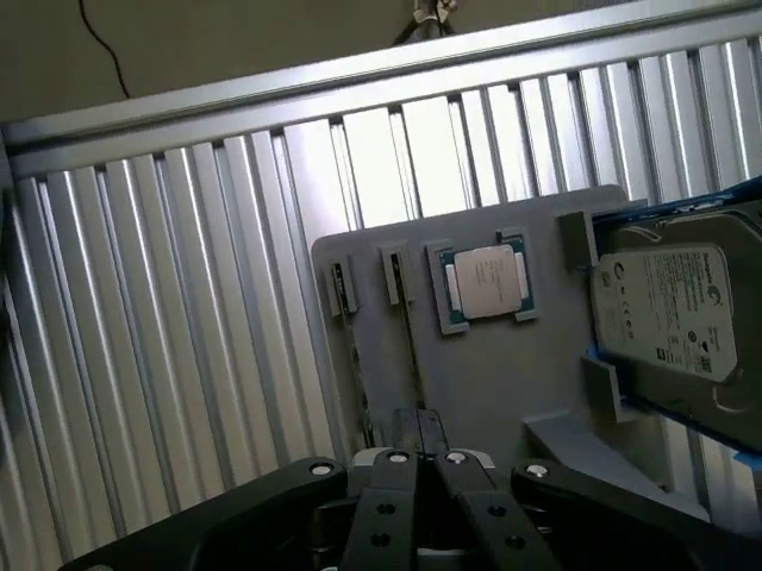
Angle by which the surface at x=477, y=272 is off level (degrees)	1
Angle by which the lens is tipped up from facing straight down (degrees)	1
